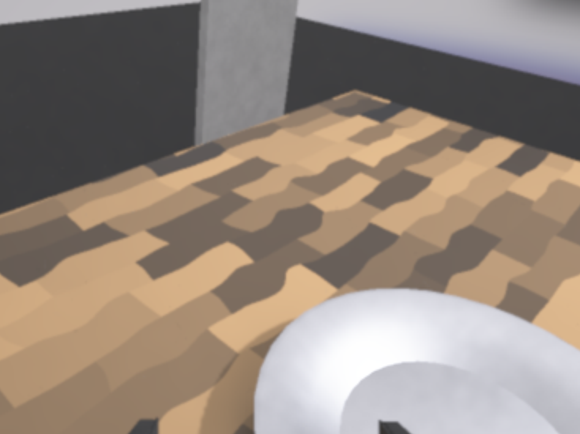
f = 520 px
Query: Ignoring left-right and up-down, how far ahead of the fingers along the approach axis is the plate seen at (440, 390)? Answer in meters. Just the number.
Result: 0.117
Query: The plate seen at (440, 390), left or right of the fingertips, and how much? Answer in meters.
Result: 0.096 to the right
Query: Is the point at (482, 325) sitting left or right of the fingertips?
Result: right
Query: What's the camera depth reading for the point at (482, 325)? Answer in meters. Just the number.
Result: 0.297
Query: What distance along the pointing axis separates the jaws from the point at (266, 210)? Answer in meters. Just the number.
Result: 0.265
